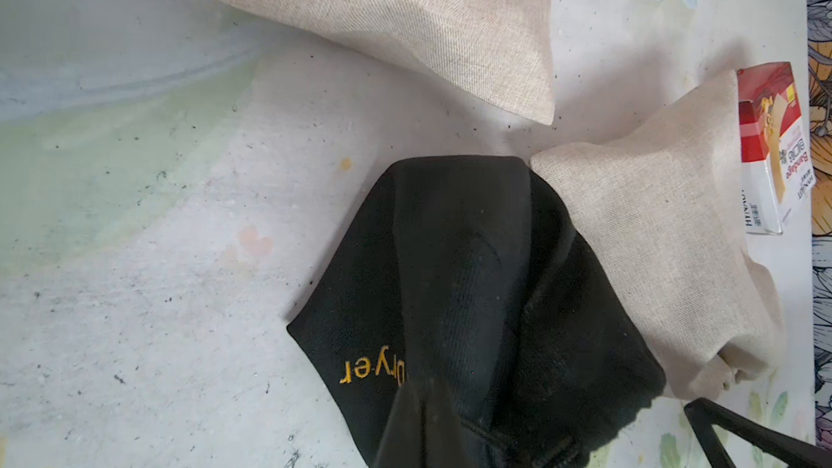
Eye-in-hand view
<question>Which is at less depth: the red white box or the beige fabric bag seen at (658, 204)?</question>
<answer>The beige fabric bag</answer>
